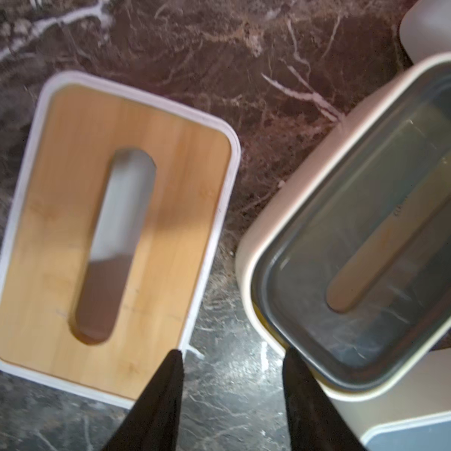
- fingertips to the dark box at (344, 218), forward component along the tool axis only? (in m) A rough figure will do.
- 0.07 meters more.
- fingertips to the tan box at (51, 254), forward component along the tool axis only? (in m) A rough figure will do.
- 0.07 meters more.
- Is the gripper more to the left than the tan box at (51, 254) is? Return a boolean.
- false
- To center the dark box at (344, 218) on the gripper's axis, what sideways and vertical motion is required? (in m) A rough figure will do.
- Shift 0.07 meters to the right and 0.02 meters up.
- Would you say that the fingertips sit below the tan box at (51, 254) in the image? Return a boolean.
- True.
